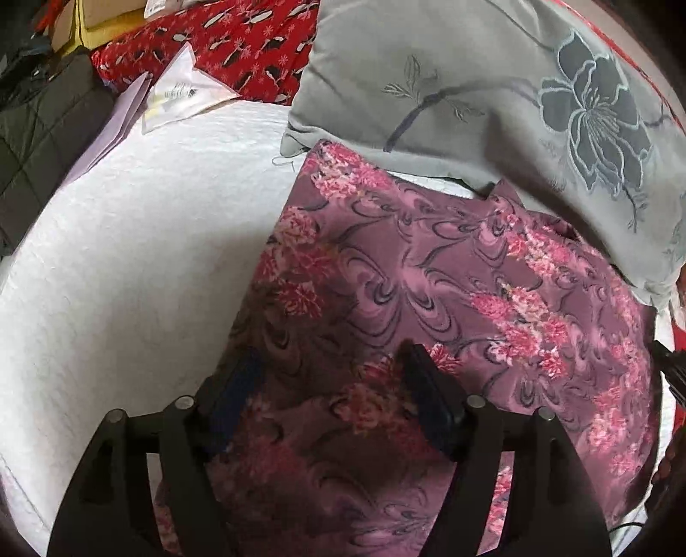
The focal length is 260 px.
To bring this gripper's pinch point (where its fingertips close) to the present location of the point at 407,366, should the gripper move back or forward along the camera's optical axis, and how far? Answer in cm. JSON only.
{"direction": "back", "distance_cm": 2.6}

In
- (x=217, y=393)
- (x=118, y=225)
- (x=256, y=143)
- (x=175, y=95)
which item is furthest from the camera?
(x=175, y=95)

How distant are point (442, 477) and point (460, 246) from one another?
123mm

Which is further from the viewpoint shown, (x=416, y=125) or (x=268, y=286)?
(x=416, y=125)

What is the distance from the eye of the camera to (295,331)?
4.50 inches

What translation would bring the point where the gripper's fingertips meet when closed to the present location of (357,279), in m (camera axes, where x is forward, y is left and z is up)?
(-0.004, -0.012, 0.036)

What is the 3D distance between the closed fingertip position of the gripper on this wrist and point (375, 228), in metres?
0.069

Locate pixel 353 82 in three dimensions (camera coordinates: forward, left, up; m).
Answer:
(0.144, -0.014, 0.137)

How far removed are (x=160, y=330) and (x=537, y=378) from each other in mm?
200

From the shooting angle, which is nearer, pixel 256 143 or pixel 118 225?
pixel 118 225

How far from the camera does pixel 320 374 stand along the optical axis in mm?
107

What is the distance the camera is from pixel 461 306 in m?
0.126

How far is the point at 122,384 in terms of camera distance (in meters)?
0.095

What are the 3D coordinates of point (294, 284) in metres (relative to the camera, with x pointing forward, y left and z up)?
(0.124, 0.018, -0.001)

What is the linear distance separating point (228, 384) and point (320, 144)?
0.539 ft

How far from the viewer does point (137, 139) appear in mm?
216

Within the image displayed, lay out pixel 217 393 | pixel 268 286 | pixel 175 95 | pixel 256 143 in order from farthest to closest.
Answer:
1. pixel 175 95
2. pixel 256 143
3. pixel 268 286
4. pixel 217 393

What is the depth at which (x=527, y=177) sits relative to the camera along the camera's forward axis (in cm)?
15.2

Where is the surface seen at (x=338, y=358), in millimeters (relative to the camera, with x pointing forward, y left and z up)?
(110, -2, -33)

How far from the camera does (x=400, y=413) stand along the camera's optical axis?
97 mm

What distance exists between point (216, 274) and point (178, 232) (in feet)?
0.154

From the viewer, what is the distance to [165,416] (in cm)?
6.1

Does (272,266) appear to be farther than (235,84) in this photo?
No

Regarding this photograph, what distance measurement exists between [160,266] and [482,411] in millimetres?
169

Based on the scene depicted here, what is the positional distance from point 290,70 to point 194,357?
39.2 centimetres

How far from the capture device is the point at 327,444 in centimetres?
8.9

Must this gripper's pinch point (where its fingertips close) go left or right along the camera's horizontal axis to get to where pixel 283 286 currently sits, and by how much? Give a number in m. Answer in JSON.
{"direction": "left", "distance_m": 0.023}
